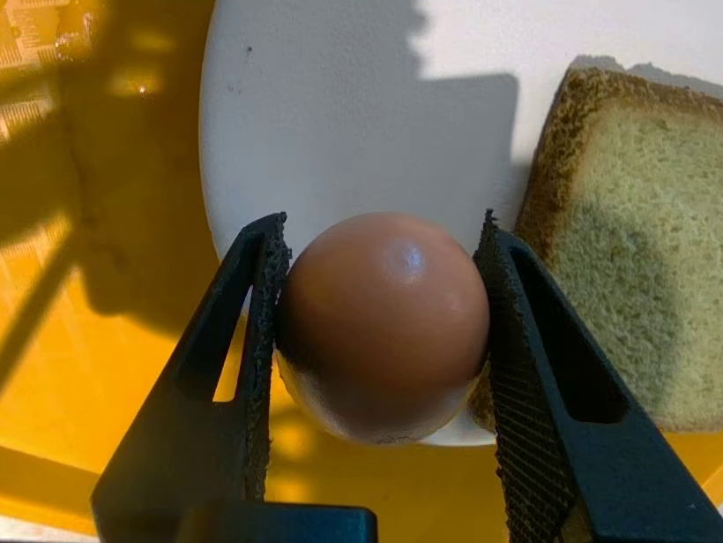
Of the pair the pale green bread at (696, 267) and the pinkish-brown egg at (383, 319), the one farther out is the pale green bread.
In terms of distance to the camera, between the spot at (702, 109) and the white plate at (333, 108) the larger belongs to the spot at (702, 109).
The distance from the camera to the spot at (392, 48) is 5 in.
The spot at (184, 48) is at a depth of 5 in.
